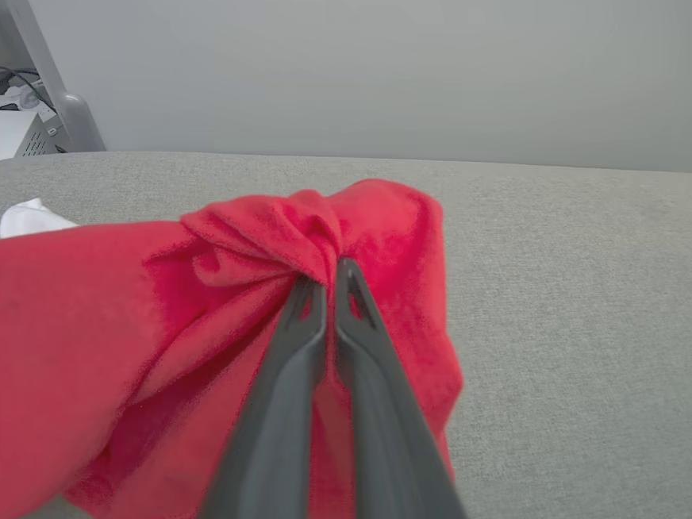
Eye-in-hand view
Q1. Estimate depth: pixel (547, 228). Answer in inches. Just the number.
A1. 14.7

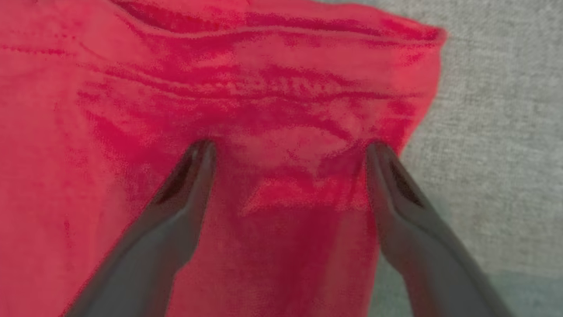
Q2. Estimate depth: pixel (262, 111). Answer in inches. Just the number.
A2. 4.2

